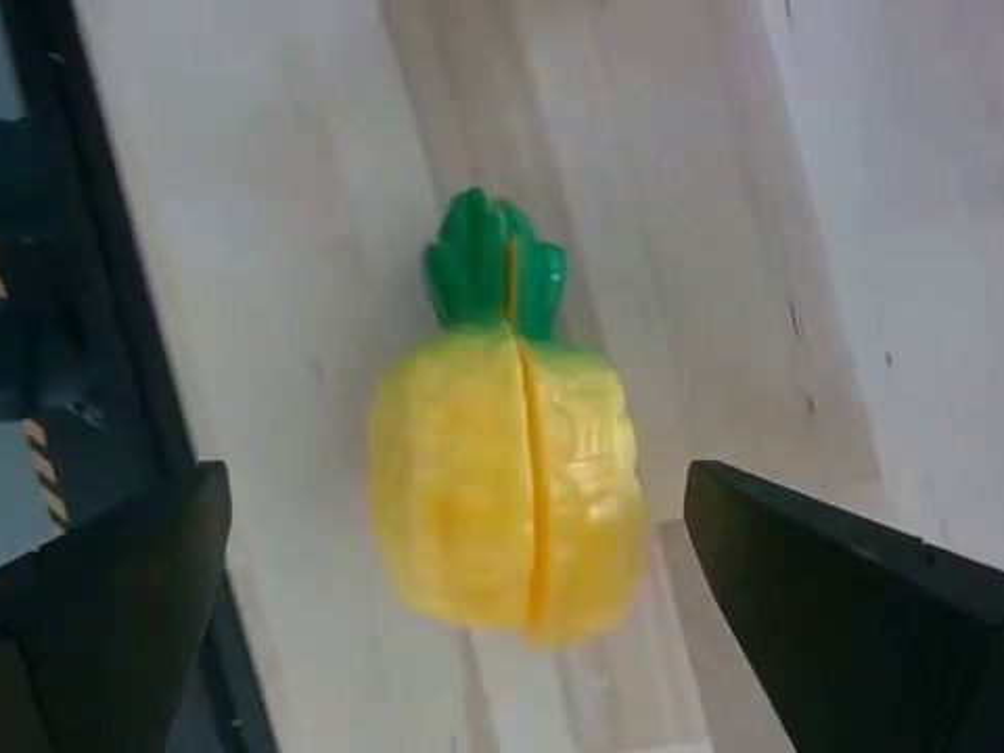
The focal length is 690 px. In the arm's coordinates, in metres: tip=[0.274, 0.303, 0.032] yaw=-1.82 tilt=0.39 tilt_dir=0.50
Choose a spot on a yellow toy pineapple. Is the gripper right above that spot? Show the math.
Yellow toy pineapple: pixel (505, 496)
Going straight down, the gripper lands at: (484, 483)
Error right in the image ≈ 0.004 m
Error up in the image ≈ -0.002 m
Image right, in the arm's axes = (cos(yaw), sin(yaw)) = (cos(-1.82), sin(-1.82)) = (-0.247, -0.969)
Image up, in the arm's axes = (-sin(yaw), cos(yaw)) = (0.969, -0.247)
Move = error right × image right + error up × image up = 0.004 × (-0.247, -0.969) + (-0.002) × (0.969, -0.247) = (-0.003, -0.003) m
Target = tip + move = (0.274, 0.303) + (-0.003, -0.003) = (0.271, 0.300) m
Length of the move = √((-0.003)² + (-0.003)²) = 0.004 m
Lined up (within 0.02 m)? 0.004 < 0.02, so yes
